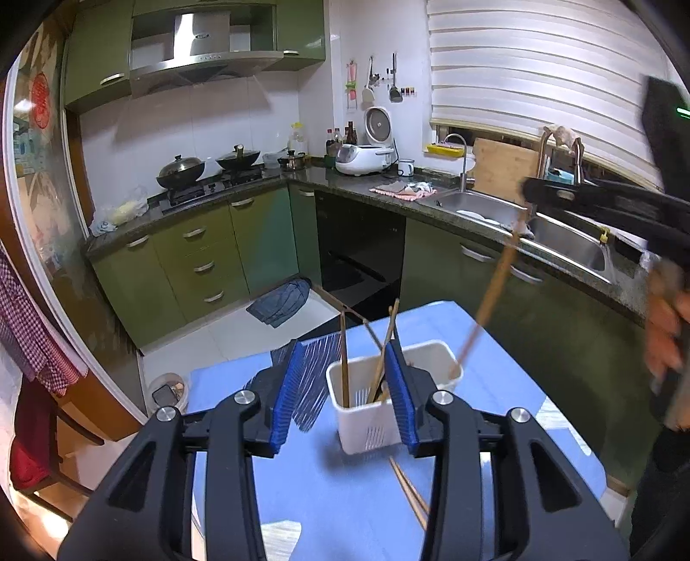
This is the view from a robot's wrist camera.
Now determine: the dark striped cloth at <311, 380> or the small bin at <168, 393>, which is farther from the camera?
the small bin
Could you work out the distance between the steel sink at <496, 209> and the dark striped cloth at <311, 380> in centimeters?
approx. 99.5 centimeters
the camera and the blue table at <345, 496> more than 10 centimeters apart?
yep
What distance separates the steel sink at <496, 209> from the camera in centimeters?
approx. 95.6 centimeters
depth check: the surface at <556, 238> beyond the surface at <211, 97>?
nope
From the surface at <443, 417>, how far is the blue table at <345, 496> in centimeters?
approx. 31.7 centimeters
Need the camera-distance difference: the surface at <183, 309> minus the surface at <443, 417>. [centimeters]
approx. 135.1 centimeters
